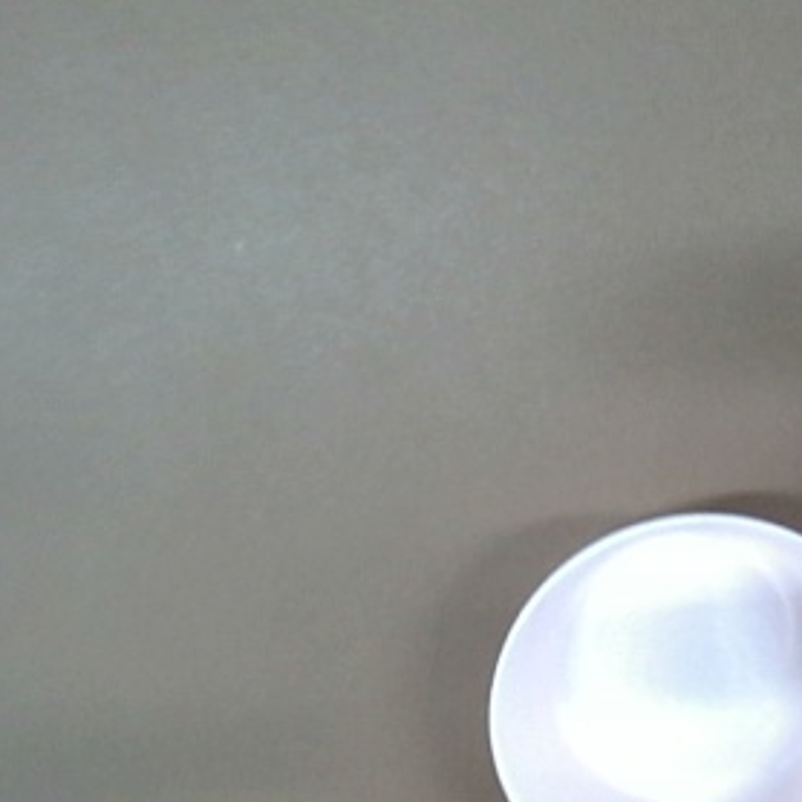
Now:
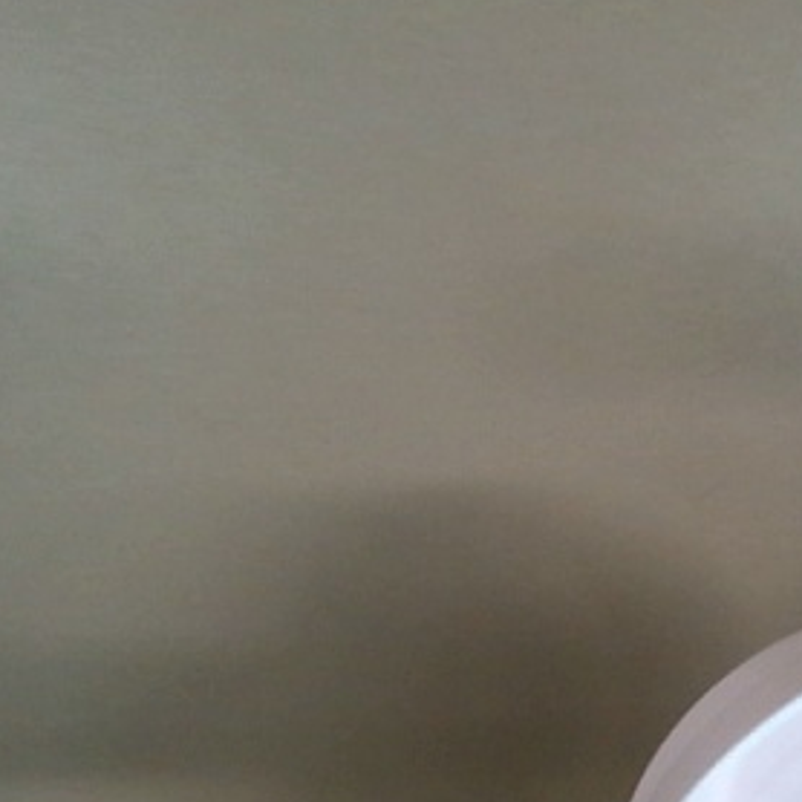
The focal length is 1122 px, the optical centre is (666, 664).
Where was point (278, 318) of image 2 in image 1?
out of view
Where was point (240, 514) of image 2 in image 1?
out of view
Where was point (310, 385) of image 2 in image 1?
out of view
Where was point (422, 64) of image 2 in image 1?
out of view
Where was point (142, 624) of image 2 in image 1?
out of view
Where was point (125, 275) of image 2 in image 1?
out of view
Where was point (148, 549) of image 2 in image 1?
out of view
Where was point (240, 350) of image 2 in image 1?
out of view
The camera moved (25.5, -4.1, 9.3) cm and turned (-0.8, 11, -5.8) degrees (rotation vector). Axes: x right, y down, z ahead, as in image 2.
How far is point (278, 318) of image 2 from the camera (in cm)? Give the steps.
In image 1: out of view, so can't triangulate
Depth ≈ 24.9 cm
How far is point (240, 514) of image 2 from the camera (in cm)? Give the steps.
In image 1: out of view, so can't triangulate
Depth ≈ 26.2 cm
